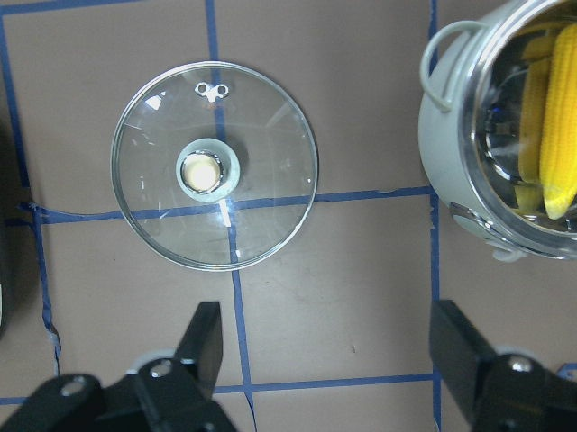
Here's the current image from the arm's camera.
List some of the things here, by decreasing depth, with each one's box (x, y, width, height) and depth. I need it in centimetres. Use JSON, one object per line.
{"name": "glass pot lid", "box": [463, 1, 114, 257], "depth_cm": 43.0}
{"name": "glass pot lid", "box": [112, 62, 205, 209], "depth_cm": 42.2}
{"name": "yellow corn cob", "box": [518, 58, 33, 126], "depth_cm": 41.8}
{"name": "yellow corn cob", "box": [521, 35, 35, 26], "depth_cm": 40.7}
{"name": "yellow corn cob", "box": [539, 24, 38, 196], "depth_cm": 38.5}
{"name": "white cooking pot", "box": [419, 0, 158, 261], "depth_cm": 33.7}

